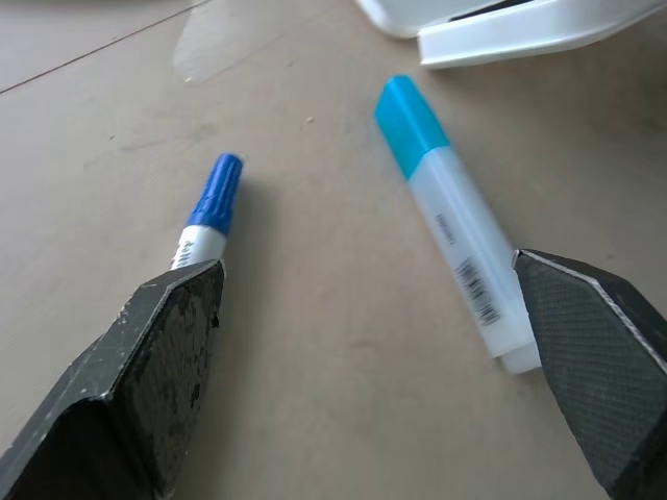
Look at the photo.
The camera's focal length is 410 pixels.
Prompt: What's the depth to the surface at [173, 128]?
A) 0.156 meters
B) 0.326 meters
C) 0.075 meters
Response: A

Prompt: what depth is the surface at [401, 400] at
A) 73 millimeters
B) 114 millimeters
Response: B

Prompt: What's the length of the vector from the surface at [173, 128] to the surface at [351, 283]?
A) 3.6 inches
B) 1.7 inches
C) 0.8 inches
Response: A

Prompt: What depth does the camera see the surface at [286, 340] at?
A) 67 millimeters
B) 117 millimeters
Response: B

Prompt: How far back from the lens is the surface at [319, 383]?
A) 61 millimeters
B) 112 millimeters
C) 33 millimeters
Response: B

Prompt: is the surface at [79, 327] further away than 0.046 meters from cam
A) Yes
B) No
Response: A

